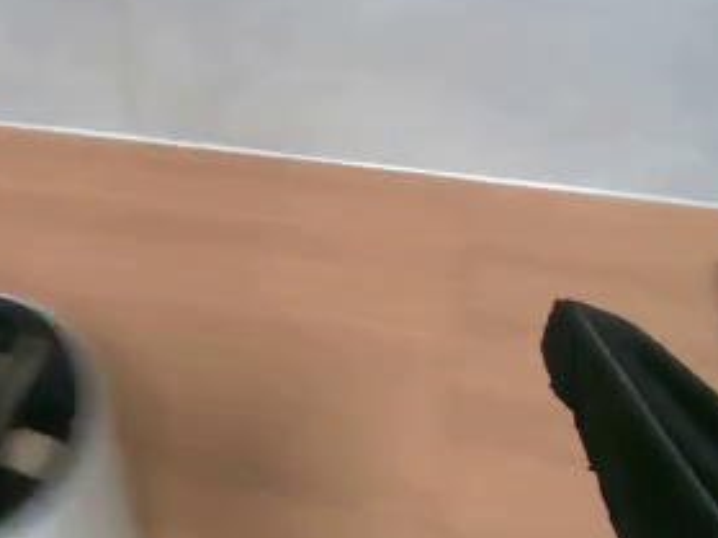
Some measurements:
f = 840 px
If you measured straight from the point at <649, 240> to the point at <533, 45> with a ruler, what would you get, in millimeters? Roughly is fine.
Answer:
191 mm
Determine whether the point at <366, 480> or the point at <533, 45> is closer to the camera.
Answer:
the point at <366, 480>
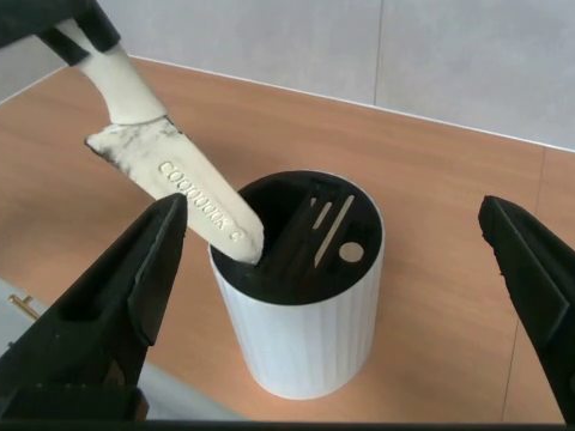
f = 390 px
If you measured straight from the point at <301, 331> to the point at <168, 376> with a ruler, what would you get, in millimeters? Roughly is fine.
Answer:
231 mm
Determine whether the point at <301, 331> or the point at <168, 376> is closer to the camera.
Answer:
the point at <301, 331>
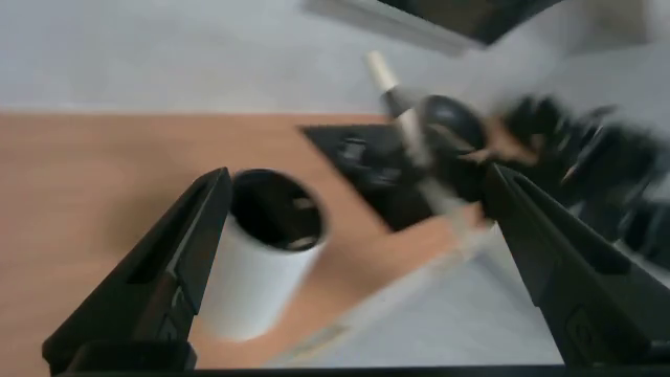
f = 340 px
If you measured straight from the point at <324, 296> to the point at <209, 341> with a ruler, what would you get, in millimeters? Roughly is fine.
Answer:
213 mm
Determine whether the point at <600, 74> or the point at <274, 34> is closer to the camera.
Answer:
the point at <274, 34>
